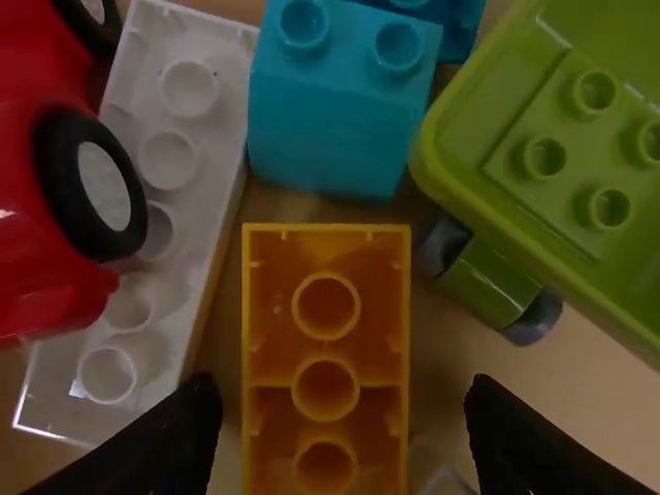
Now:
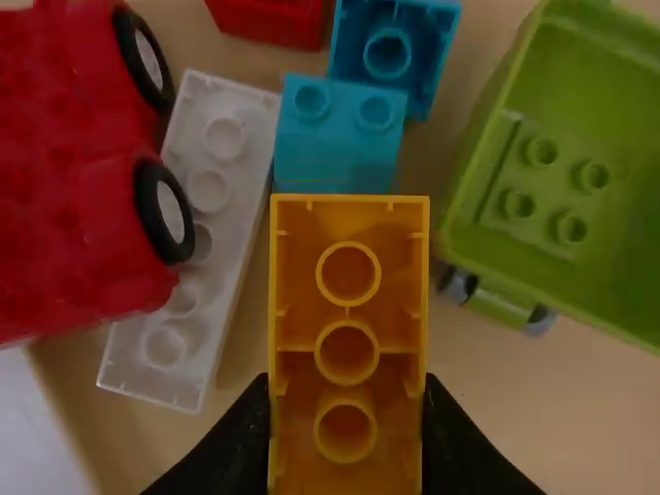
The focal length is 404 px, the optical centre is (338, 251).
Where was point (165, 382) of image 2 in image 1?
[109, 420]
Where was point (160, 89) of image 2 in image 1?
[100, 22]
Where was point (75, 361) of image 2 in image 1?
out of view
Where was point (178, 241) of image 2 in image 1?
[118, 229]
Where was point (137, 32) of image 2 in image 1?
out of view
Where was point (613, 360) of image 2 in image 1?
out of view
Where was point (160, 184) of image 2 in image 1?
[87, 146]
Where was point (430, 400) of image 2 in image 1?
on the gripper
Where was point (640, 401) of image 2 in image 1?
out of view
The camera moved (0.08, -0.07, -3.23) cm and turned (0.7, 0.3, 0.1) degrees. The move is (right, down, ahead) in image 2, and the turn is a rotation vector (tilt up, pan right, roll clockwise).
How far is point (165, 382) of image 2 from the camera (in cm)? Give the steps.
Match in image 1: (109, 420)
Lens distortion: small
With the camera's turn undone = (109, 420) rotated by (-0.7, -0.3, -0.1) degrees = (105, 427)
Disparity in x = 105 − 165 = -60 px
Pixels from centre = 105 − 338 = -233 px
Depth = (focal length × move right − pixels from centre × move ahead) ÷ disparity = (404 × 0.08 − (-233) × (-3.23)) ÷ (-60) = (32.32 − 752.59) ÷ (-60) = -720.27 ÷ (-60) = 12.0 cm
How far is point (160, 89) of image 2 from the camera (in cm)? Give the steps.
Match in image 1: (100, 22)
Lens distortion: small
With the camera's turn undone = (100, 22) rotated by (-0.7, -0.3, -0.1) degrees = (98, 28)
Disparity in x = 98 − 160 = -62 px
Pixels from centre = 98 − 338 = -240 px
Depth = (focal length × move right − pixels from centre × move ahead) ÷ disparity = (404 × 0.08 − (-240) × (-3.23)) ÷ (-62) = (32.32 − 775.2) ÷ (-62) = -742.88 ÷ (-62) = 12.0 cm
